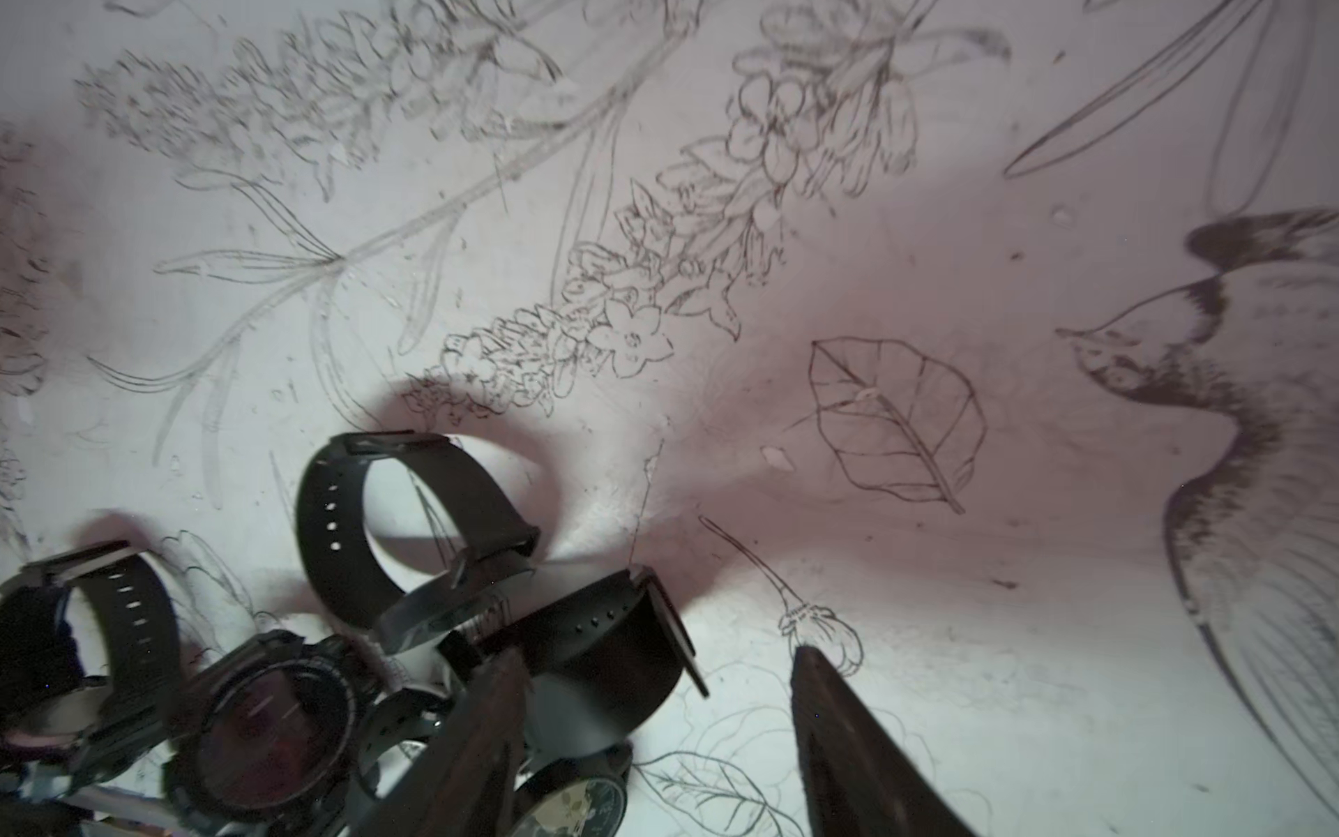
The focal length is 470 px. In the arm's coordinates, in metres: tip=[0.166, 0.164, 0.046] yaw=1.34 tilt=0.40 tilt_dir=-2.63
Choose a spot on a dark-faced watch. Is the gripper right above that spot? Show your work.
Dark-faced watch: pixel (262, 719)
Where the gripper would land: (699, 578)
Gap right in the picture ≈ -0.132 m
Gap up in the picture ≈ -0.047 m
Picture right, in the arm's axes = (cos(yaw), sin(yaw)) = (cos(1.34), sin(1.34)) = (0.229, 0.973)
Picture up, in the arm's axes = (-sin(yaw), cos(yaw)) = (-0.973, 0.229)
Move = gap right × picture right + gap up × picture up = -0.132 × (0.229, 0.973) + (-0.047) × (-0.973, 0.229) = (0.016, -0.139) m
New position = tip + move = (0.166, 0.164) + (0.016, -0.139) = (0.182, 0.025) m
Distance to move = √(0.016² + (-0.139)²) = 0.140 m
Lined up (within 0.02 m)? 0.140 ≥ 0.02, so no
